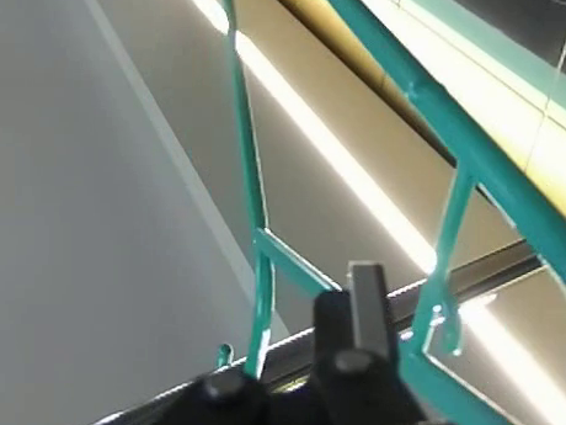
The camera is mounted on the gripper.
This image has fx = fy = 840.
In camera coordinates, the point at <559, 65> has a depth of 2735 mm.
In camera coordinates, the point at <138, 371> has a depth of 2288 mm.
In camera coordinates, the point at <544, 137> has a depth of 2835 mm.
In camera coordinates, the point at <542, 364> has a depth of 2324 mm.
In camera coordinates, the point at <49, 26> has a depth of 4151 mm.
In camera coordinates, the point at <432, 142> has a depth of 3481 mm.
